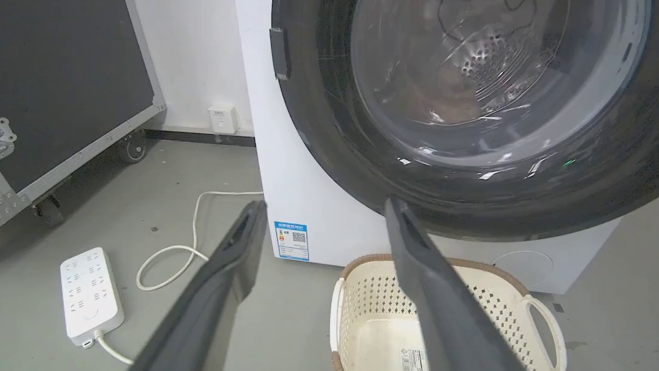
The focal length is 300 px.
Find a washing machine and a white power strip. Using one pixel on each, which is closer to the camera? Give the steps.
Washing machine: at (499, 98), depth ≈ 42.8 cm
White power strip: at (90, 296), depth ≈ 61.9 cm
Compare the depths: 42.8 < 61.9
Closer to the camera: washing machine
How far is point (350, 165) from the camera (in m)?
0.47
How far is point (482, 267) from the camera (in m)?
0.51
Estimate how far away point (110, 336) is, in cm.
57.8
